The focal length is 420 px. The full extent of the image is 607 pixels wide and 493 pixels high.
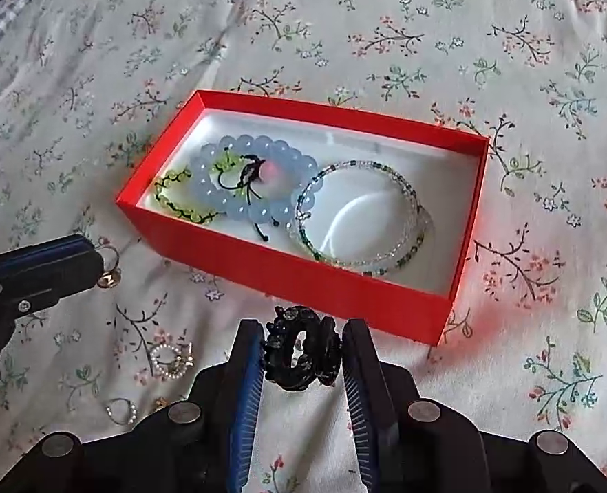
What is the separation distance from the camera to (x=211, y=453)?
2.86 inches

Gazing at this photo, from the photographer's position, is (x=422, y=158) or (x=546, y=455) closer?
(x=546, y=455)

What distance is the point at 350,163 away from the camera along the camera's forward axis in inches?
8.66

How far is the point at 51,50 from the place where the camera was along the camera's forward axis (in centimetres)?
46.6

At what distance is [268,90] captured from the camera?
0.306 metres

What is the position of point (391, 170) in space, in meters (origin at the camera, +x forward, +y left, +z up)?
(0.208, -0.045, 0.038)

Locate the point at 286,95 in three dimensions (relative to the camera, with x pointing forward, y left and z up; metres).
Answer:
(0.298, 0.012, 0.110)

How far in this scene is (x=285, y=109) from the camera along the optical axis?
0.233m

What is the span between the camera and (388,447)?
74 millimetres

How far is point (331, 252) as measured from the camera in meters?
0.201

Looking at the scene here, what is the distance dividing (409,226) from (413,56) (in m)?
0.169

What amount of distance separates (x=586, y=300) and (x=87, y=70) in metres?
0.476

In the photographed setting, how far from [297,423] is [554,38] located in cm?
33.6

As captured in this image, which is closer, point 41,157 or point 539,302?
point 539,302

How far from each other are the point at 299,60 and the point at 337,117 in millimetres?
122

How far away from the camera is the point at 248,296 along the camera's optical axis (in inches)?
8.98

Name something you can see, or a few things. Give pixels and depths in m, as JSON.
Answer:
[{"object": "bedspread", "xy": [578, 86], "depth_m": 0.253}]

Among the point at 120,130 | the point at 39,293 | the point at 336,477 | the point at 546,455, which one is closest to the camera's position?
the point at 546,455
